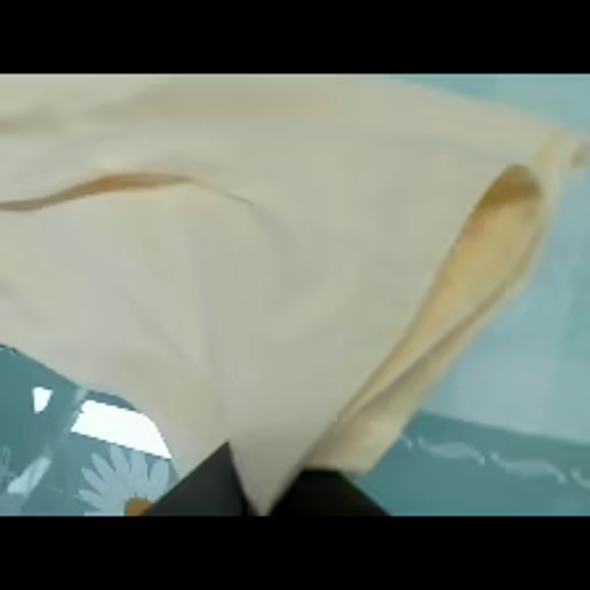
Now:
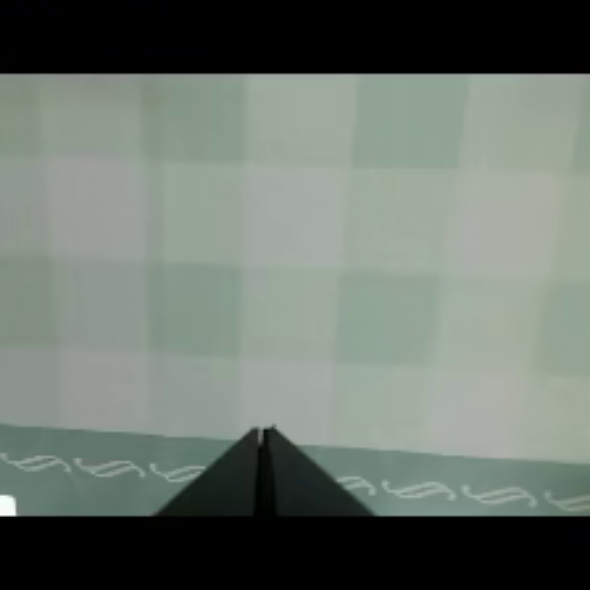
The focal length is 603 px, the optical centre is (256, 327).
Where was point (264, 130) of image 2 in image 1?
[316, 112]
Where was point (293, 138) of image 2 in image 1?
[340, 118]
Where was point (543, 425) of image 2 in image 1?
[578, 405]
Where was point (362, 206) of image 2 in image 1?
[399, 181]
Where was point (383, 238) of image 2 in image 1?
[418, 210]
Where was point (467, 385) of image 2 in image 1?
[499, 356]
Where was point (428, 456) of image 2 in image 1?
[461, 417]
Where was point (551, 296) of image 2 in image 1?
[588, 276]
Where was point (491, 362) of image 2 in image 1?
[523, 336]
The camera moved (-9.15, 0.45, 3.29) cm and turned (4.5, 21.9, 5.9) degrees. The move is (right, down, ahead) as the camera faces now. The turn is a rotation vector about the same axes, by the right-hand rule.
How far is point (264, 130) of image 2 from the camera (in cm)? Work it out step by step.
Match in image 1: (316, 112)
Lens distortion: small
With the camera's turn undone = (316, 112) rotated by (-4.5, -21.9, -5.9) degrees = (61, 164)
Shift in x = 61 − 264 = -203 px
Pixels from centre = 61 − 256 = -195 px
Depth = (focal length × move right − pixels from centre × move ahead) / shift = (603 × (-9.15) − (-195) × 3.29) / (-203) = (-5517.45 − (-641.55)) / (-203) = -4875.9 / (-203) = 24.0 cm
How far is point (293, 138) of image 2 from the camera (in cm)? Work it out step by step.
Match in image 1: (340, 118)
Lens distortion: small
With the camera's turn undone = (340, 118) rotated by (-4.5, -21.9, -5.9) degrees = (87, 170)
Shift in x = 87 − 293 = -206 px
Pixels from centre = 87 − 256 = -169 px
Depth = (focal length × move right − pixels from centre × move ahead) / shift = (603 × (-9.15) − (-169) × 3.29) / (-206) = (-5517.45 − (-556.01)) / (-206) = -4961.44 / (-206) = 24.1 cm
